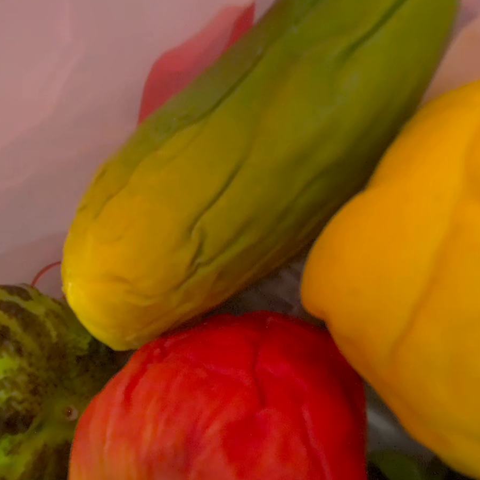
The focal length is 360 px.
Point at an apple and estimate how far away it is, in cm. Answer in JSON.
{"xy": [217, 446], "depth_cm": 6.1}
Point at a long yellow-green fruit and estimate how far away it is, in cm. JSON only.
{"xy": [232, 176], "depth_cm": 7.7}
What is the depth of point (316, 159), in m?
0.076
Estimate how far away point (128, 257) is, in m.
0.085
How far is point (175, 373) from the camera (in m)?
0.069
